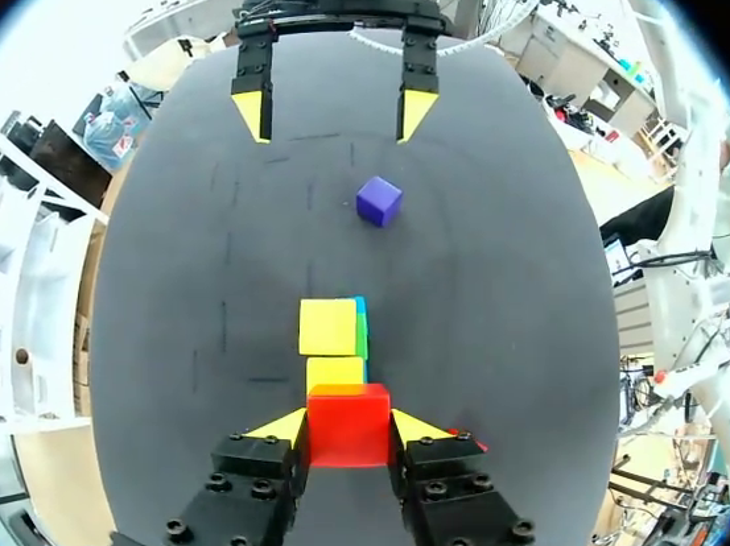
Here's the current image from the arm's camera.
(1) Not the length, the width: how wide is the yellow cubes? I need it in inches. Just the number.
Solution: 1.2
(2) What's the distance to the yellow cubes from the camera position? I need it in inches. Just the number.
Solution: 5.9
